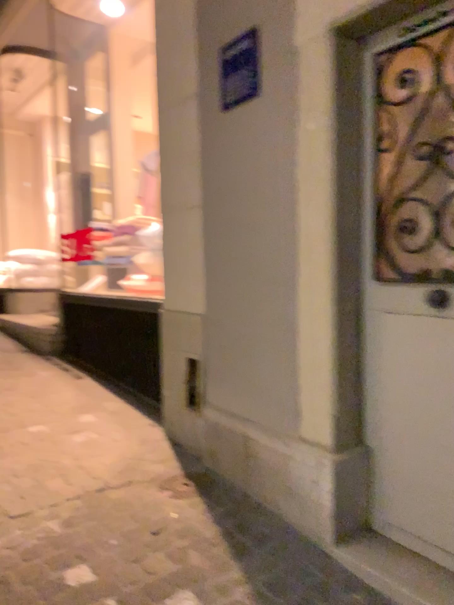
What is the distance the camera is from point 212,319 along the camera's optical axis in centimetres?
242

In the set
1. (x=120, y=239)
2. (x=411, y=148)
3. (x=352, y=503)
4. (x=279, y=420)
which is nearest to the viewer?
(x=411, y=148)

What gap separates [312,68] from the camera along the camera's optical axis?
184cm

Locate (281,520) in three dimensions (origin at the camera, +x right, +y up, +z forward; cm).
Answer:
(22, -89, 201)

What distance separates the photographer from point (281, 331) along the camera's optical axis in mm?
2047

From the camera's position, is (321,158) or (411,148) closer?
(411,148)

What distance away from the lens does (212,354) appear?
8.06 ft

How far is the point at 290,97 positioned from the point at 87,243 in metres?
2.59

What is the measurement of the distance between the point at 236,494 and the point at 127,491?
47 centimetres

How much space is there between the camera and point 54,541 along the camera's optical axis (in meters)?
1.85

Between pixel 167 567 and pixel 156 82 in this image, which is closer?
pixel 167 567

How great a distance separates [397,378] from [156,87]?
1.83 metres

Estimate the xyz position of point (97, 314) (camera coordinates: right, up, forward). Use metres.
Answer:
(-0.99, -0.14, 3.88)

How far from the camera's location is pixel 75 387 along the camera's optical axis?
345 centimetres

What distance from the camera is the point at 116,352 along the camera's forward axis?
370cm

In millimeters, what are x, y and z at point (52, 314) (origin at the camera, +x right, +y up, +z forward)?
(-1458, -155, 4246)

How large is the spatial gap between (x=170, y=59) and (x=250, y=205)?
900 mm

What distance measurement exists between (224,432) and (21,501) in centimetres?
89

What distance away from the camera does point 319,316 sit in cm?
192

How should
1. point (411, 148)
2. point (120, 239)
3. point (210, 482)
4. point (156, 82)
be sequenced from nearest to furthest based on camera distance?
point (411, 148), point (210, 482), point (156, 82), point (120, 239)

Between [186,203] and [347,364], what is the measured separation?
1153 mm

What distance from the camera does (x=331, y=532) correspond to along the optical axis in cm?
181

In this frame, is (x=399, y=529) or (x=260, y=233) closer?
(x=399, y=529)
